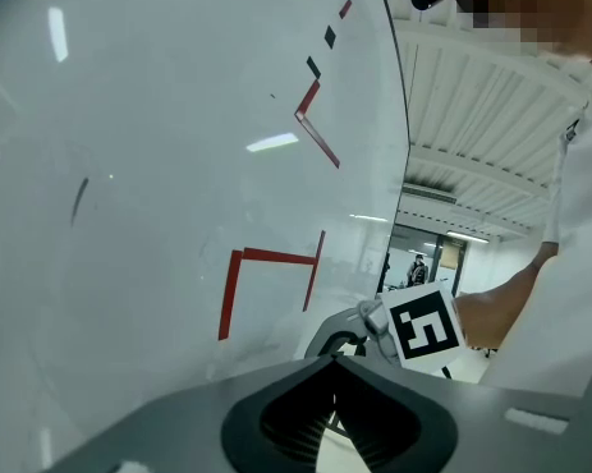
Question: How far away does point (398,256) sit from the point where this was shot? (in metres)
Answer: Approx. 4.48 m.

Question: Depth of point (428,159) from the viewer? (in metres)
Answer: Approx. 2.30 m.

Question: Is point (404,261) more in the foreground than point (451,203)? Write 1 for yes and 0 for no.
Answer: 0

